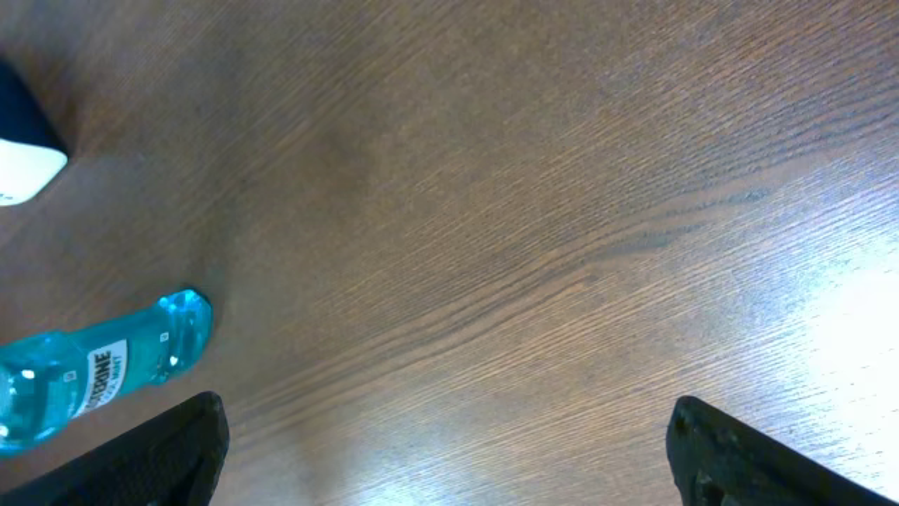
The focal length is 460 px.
Input: If rows were numbered upward starting from the bottom edge, which of the white barcode scanner at pixel column 33, row 149 or the mouthwash bottle at pixel column 66, row 371 would be in a lower-numbered row?
Output: the mouthwash bottle
Input: Suppose two grippers wait at opposite side edges of the image. Which one, right or left, has the shorter reach to the mouthwash bottle at pixel column 66, row 371?
Output: left
Input: If y coordinates were measured upward from the bottom edge of the photo, which of the white barcode scanner at pixel column 33, row 149 or the mouthwash bottle at pixel column 66, row 371 would have the larger y?
Output: the white barcode scanner
